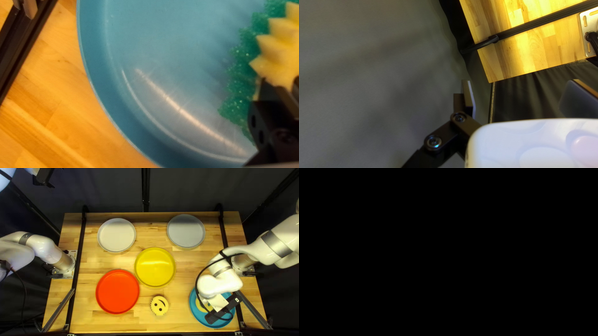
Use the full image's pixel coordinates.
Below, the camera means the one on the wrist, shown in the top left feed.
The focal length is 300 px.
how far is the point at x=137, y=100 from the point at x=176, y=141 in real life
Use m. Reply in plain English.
I get 0.047 m.
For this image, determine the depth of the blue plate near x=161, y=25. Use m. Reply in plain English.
Somewhere near 0.235 m.
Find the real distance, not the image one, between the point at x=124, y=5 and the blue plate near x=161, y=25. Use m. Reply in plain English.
Somewhere around 0.032 m.
